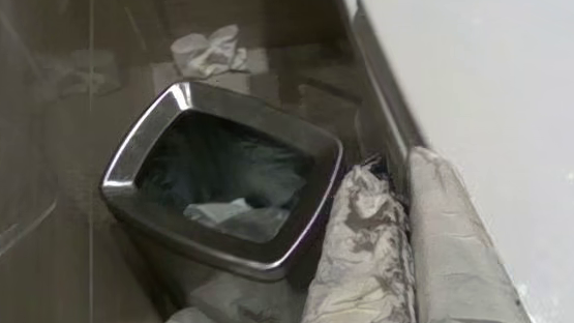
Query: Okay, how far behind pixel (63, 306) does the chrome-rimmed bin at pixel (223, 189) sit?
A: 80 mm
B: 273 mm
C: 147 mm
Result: B
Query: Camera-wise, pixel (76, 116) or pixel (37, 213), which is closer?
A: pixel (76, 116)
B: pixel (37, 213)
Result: B
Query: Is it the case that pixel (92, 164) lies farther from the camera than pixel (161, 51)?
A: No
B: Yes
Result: A
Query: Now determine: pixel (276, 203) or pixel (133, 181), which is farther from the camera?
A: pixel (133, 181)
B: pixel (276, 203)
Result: B
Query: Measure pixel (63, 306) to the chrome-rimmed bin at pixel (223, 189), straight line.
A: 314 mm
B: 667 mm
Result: A
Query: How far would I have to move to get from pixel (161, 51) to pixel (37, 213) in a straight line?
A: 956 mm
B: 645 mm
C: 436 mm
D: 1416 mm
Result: B
